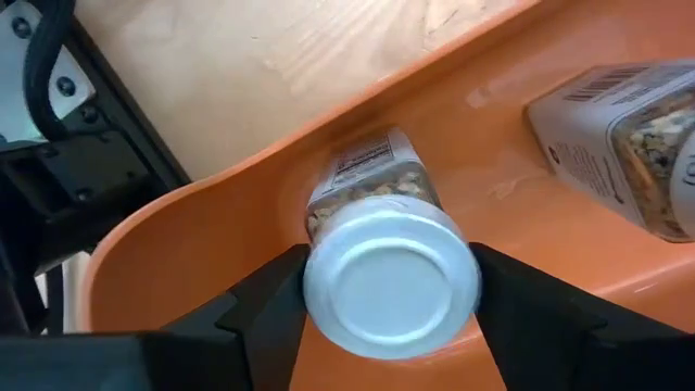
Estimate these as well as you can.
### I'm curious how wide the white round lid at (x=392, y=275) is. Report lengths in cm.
4.4 centimetres

